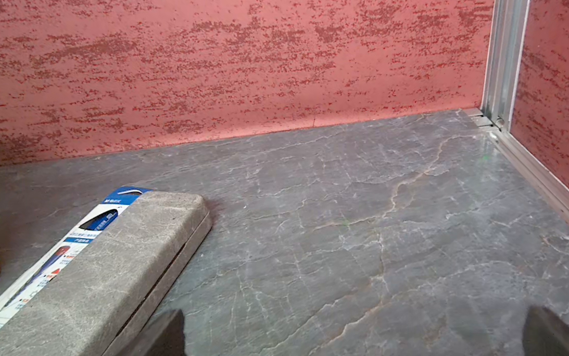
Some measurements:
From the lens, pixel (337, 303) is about 27 cm away.
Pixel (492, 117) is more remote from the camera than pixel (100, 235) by 16 cm.
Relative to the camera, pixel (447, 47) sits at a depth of 45 cm.
